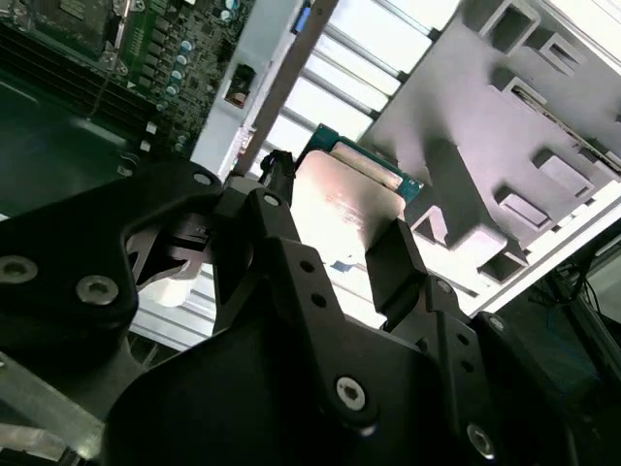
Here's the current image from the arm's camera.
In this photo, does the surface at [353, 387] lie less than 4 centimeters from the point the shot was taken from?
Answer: No
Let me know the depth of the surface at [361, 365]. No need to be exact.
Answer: 7 centimeters
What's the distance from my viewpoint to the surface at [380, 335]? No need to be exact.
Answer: 9 centimeters
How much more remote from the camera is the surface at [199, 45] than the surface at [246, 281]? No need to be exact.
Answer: 21 centimeters
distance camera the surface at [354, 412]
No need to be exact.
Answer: 6 centimeters
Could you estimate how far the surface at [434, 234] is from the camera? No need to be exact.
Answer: 41 centimeters
